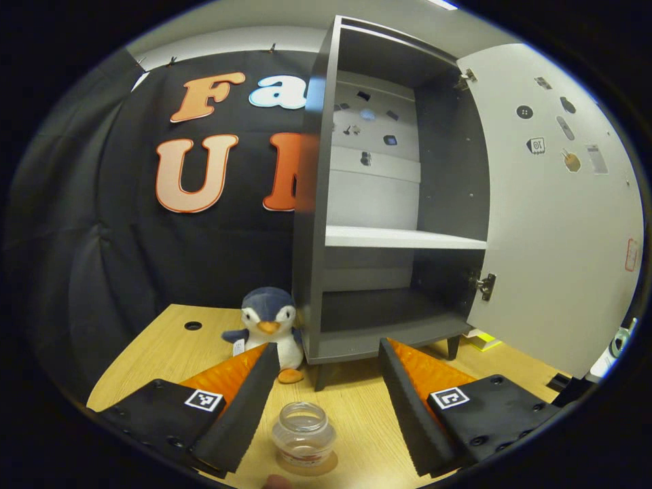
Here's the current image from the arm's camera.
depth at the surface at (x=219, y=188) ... 63 centimeters
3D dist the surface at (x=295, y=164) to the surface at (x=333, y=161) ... 17 centimeters
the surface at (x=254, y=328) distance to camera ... 34 centimeters
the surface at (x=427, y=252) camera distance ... 55 centimeters
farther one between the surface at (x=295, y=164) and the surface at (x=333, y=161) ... the surface at (x=295, y=164)
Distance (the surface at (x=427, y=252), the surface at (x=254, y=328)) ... 48 centimeters
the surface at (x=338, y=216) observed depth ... 58 centimeters
